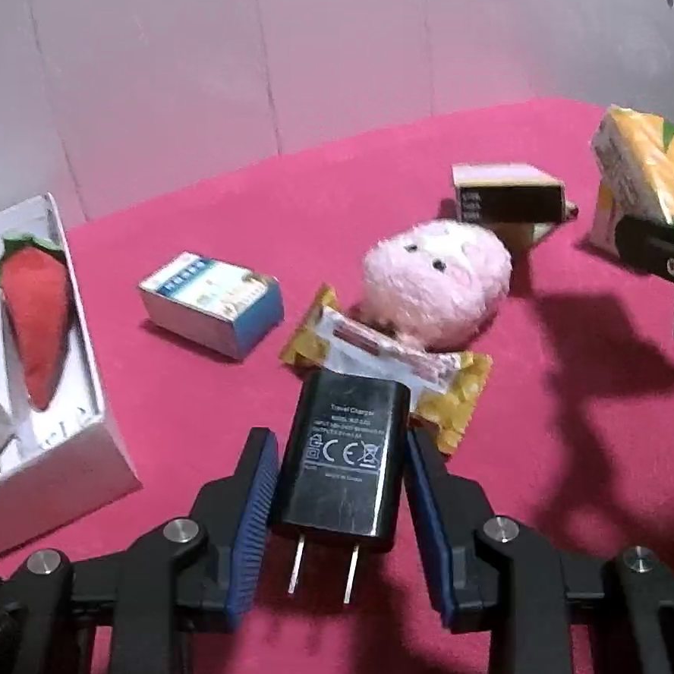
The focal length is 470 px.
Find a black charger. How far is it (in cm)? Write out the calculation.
Position in the image: (342, 459)
Opposite edges: (281, 476), (399, 497)
Size in the image = √((399 − 281)² + (497 − 476)²) = 120 px
Actual size ≈ 2.7 cm
Depth = focal length × actual size / size in the image = 470 × 2.7 / 120 = 10.6 cm
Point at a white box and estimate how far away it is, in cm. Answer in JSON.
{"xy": [94, 454], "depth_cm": 13.8}
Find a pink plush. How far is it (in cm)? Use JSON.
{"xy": [436, 283], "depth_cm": 18.5}
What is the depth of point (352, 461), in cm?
10.1
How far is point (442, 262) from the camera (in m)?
0.190
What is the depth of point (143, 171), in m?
0.369
